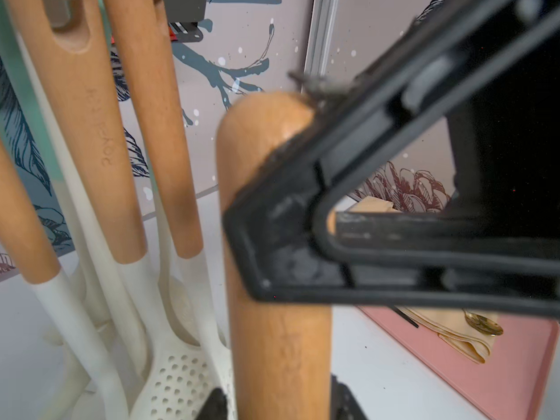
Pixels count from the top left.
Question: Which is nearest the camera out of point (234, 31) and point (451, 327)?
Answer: point (451, 327)

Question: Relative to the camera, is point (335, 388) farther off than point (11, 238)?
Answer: nope

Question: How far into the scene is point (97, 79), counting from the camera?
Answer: 93 mm

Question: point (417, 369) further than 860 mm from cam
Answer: nope

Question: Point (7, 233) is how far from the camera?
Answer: 117 mm

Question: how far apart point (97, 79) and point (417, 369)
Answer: 502 mm

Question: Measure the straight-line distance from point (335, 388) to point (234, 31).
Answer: 687 mm

